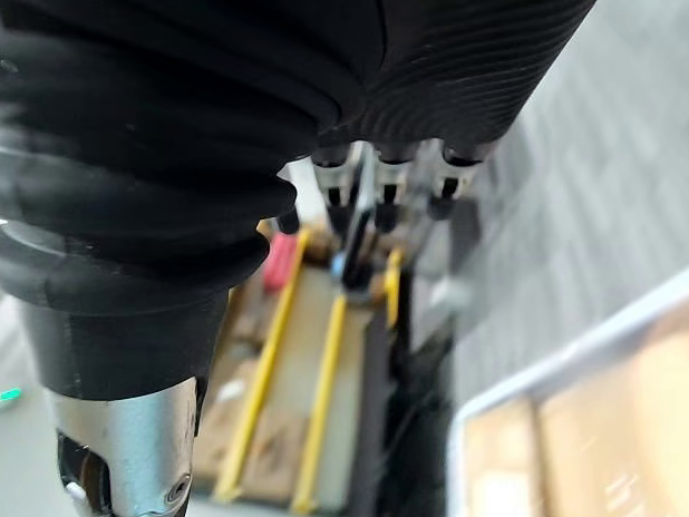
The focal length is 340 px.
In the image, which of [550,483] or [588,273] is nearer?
[550,483]

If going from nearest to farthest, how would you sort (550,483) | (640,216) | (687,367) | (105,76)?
(105,76), (687,367), (550,483), (640,216)

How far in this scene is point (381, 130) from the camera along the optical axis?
87mm

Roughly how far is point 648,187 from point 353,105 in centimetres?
106.8

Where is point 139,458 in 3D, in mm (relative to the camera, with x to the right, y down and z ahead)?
(-40, 39, 64)

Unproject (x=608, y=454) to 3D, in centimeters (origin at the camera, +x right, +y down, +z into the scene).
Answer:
(17.7, 13.1, 22.4)

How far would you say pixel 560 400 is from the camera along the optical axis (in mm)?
286

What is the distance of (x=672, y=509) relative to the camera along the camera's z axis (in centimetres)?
17.5

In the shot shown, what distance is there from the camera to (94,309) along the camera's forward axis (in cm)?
4.9

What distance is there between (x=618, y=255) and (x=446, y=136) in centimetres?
103.3

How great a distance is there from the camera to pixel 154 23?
3.5 centimetres

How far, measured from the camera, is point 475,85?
7.1 cm

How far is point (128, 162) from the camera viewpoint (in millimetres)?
43

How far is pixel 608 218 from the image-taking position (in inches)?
36.57

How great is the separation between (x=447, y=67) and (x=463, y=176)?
0.227ft

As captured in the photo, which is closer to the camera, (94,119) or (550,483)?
(94,119)

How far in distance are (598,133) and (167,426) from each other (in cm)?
129.7

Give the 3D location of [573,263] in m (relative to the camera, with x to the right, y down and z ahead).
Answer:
(0.682, 0.016, 1.020)

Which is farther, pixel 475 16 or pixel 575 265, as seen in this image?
pixel 575 265

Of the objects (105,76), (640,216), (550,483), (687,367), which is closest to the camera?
(105,76)

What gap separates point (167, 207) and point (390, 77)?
0.046 metres

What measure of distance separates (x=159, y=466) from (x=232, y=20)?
79 mm

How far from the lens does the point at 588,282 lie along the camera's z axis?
0.954 m
